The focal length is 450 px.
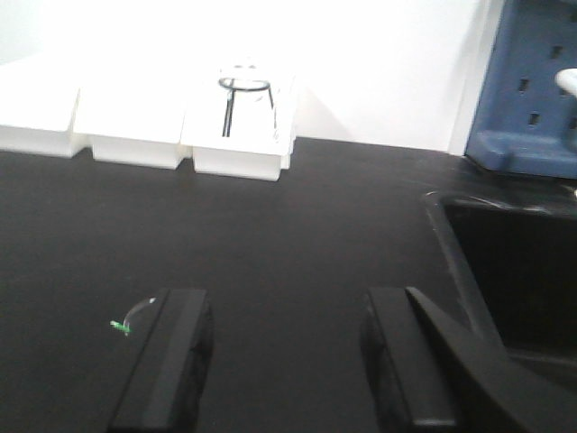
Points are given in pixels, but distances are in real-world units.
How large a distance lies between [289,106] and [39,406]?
0.472m

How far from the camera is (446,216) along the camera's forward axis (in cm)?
61.5

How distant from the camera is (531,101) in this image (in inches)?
29.85

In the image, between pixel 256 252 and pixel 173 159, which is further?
pixel 173 159

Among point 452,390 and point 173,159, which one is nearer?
point 452,390

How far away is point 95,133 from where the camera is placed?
64.7 cm

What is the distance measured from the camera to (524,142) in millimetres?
759

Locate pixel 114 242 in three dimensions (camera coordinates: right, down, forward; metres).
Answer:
(-0.193, 0.045, 0.507)

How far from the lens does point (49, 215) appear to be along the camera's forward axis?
54.6 cm

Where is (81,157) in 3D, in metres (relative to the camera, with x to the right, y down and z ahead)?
(-0.317, -0.070, 0.697)

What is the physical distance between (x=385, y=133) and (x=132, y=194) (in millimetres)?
472

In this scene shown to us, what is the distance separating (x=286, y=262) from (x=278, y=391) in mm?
167

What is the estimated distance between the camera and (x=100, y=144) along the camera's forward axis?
67.3 cm

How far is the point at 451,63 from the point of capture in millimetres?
770

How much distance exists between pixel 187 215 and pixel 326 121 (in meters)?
0.377

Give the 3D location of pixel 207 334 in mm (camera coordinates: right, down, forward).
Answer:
(-19, 32, 109)

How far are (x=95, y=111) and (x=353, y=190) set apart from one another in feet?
1.315

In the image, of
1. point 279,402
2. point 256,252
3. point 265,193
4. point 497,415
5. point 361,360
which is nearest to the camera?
point 497,415

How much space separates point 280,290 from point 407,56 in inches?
20.25

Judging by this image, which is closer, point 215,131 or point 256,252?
point 256,252

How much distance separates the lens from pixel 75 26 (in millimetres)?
806

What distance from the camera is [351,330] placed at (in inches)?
16.17

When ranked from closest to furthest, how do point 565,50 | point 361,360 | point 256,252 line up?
point 361,360 < point 256,252 < point 565,50
